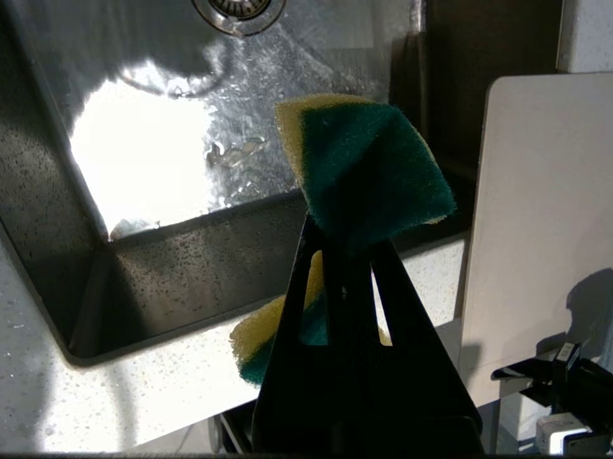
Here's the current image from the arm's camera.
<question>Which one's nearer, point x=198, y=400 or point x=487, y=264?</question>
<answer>point x=198, y=400</answer>
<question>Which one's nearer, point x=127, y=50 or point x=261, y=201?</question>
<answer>point x=127, y=50</answer>
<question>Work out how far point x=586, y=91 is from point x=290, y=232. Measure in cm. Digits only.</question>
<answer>33.6</answer>
